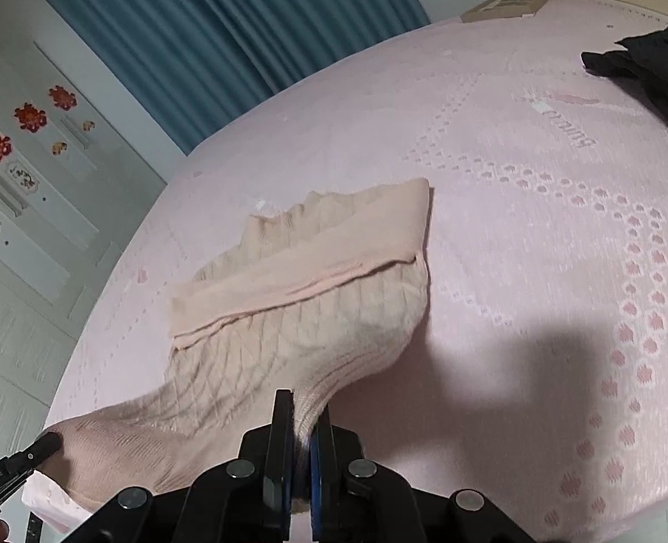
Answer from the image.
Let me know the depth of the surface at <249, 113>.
Looks like 1486 mm.
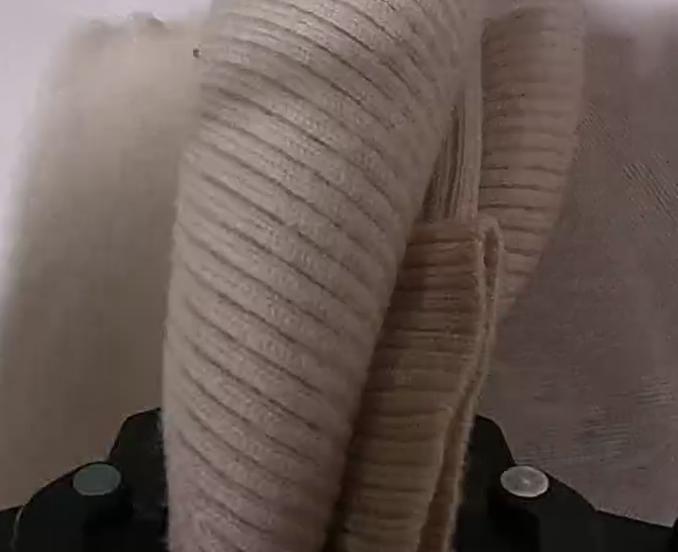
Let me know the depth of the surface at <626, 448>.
Looks like 119 mm.
